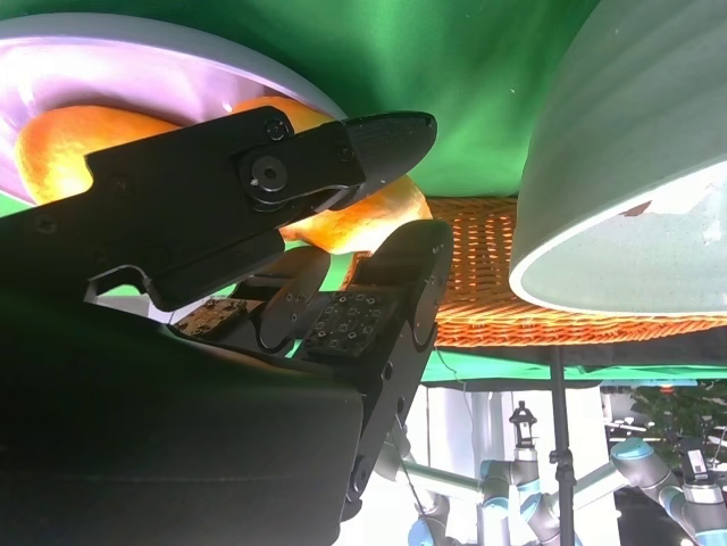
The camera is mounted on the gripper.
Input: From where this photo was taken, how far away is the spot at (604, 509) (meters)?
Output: 1.602 meters
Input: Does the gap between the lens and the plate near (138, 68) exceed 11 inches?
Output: no
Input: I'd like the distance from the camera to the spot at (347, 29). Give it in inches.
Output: 6.0 inches
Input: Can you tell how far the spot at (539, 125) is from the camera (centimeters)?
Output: 13.1 centimeters
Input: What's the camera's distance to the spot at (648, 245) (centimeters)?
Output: 19.9 centimeters
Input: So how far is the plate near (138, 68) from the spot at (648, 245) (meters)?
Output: 0.228 meters
